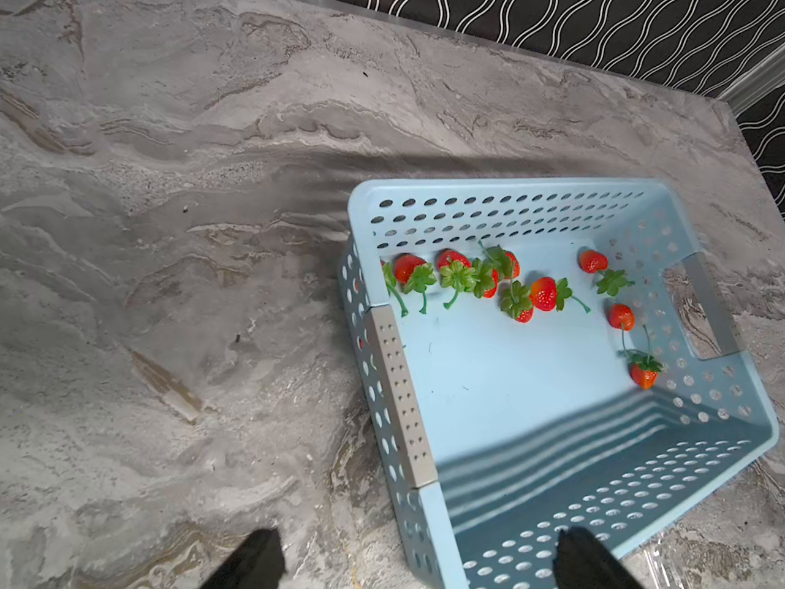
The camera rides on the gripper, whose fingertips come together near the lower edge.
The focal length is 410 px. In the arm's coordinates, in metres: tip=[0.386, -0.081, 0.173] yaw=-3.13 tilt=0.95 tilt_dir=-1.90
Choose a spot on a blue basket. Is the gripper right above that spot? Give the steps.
Blue basket: at (520, 434)
Going straight down, the gripper lands at: (302, 529)
Error right in the picture: about 0.155 m
Error up in the picture: about 0.059 m
Picture right, in the arm's axes = (cos(yaw), sin(yaw)) = (cos(-3.13), sin(-3.13)) = (-1.000, -0.012)
Picture up, in the arm's axes = (-sin(yaw), cos(yaw)) = (0.012, -1.000)
Move = error right * picture right + error up * picture up = 0.155 * (-1.000, -0.012) + 0.059 * (0.012, -1.000) = (-0.154, -0.061) m
Target = tip + move = (0.386, -0.081) + (-0.154, -0.061) = (0.232, -0.142) m
Distance to move = sqrt((-0.154)^2 + (-0.061)^2) = 0.166 m
Lined up (within 0.02 m)? 0.166 >= 0.02, so no
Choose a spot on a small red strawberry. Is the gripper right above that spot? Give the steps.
Small red strawberry: at (622, 319)
Going straight down, the gripper lands at: (302, 529)
Error right in the picture: about 0.273 m
Error up in the picture: about 0.164 m
Picture right, in the arm's axes = (cos(yaw), sin(yaw)) = (cos(-3.13), sin(-3.13)) = (-1.000, -0.012)
Picture up, in the arm's axes = (-sin(yaw), cos(yaw)) = (0.012, -1.000)
Move = error right * picture right + error up * picture up = 0.273 * (-1.000, -0.012) + 0.164 * (0.012, -1.000) = (-0.271, -0.167) m
Target = tip + move = (0.386, -0.081) + (-0.271, -0.167) = (0.115, -0.248) m
Distance to move = sqrt((-0.271)^2 + (-0.167)^2) = 0.318 m
Lined up (within 0.02 m)? 0.318 >= 0.02, so no
